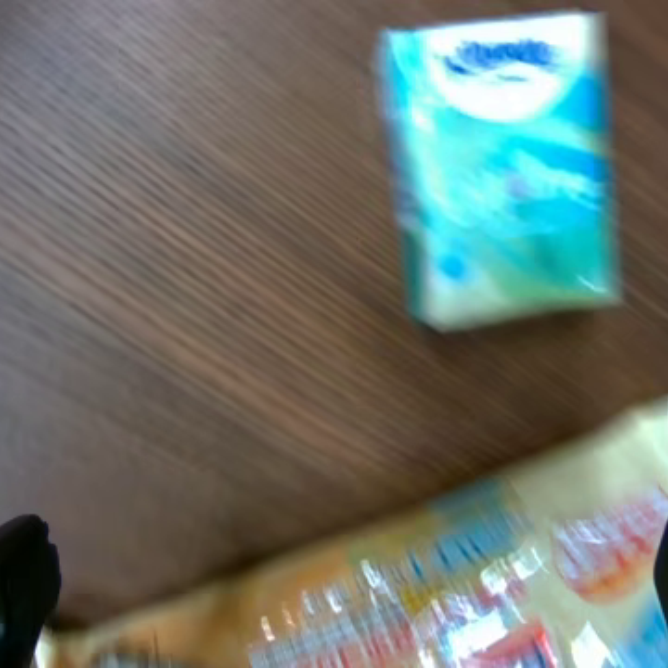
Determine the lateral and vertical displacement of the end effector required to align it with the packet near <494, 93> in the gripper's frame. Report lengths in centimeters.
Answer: Right 3.4cm, then up 6.1cm.
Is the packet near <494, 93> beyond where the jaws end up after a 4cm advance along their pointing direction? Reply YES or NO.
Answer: YES.
